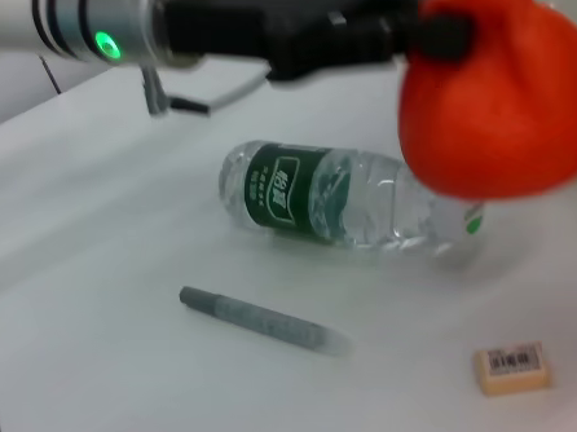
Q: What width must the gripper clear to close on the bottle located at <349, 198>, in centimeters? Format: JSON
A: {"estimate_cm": 5.9}
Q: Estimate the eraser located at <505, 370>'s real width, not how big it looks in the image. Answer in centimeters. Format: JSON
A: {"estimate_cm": 2.3}
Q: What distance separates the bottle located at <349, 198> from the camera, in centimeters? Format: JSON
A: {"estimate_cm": 47.9}
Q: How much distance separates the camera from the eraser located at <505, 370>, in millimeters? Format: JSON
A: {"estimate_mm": 385}
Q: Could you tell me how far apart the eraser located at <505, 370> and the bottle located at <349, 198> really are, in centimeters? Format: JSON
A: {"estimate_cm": 14.4}
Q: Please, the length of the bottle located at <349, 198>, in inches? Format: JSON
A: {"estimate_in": 7.1}
